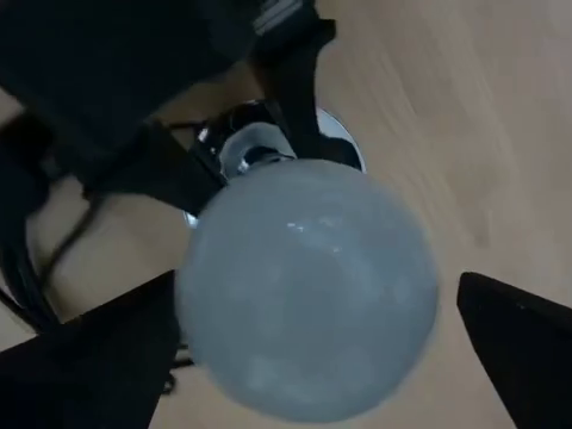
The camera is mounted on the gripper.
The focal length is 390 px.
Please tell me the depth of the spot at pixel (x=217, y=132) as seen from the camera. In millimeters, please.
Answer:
193 millimeters, roughly.
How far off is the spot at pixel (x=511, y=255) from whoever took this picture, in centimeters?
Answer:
Depth: 22.1 centimeters.
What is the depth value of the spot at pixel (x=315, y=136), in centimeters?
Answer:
Depth: 15.1 centimeters.
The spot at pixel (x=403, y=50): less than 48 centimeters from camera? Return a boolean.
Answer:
True
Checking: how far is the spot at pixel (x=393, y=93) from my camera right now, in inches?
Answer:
It's about 7.8 inches away.
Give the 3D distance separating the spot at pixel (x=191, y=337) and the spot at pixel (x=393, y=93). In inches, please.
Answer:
About 6.3 inches, straight-line.
